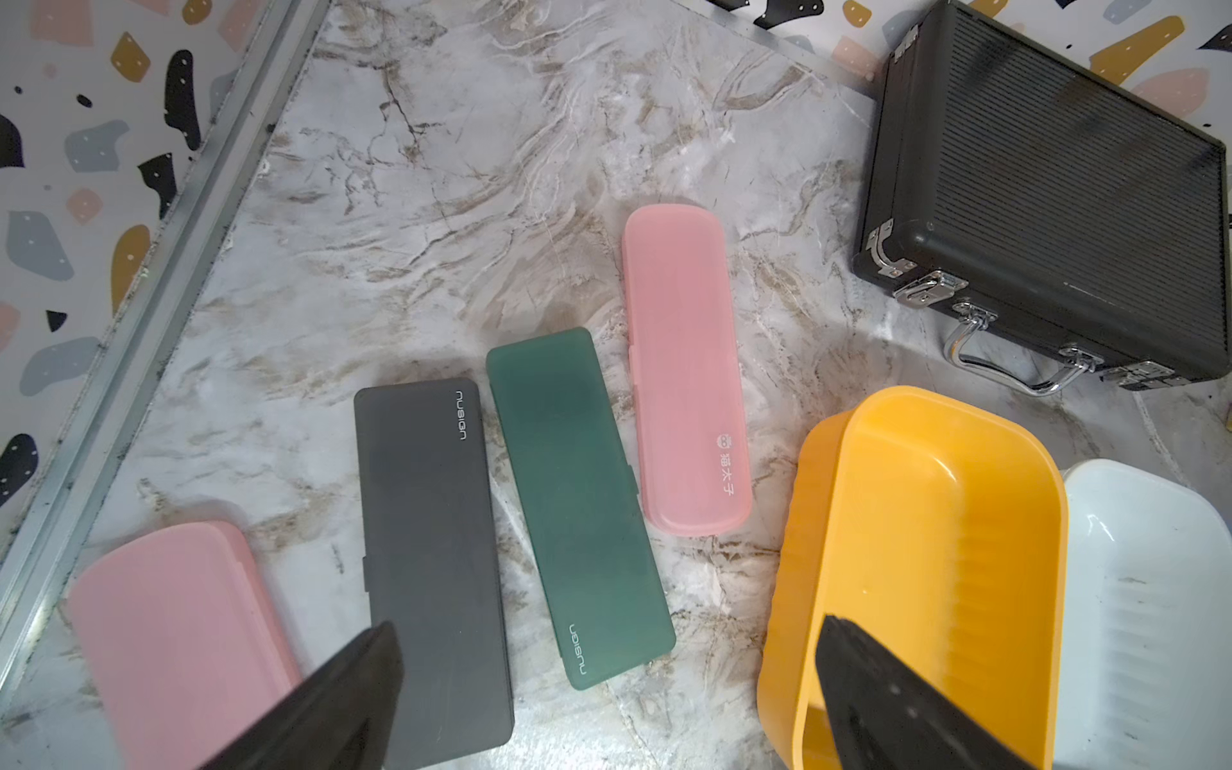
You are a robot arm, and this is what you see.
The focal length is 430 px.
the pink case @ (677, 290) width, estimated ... 7.6 cm.
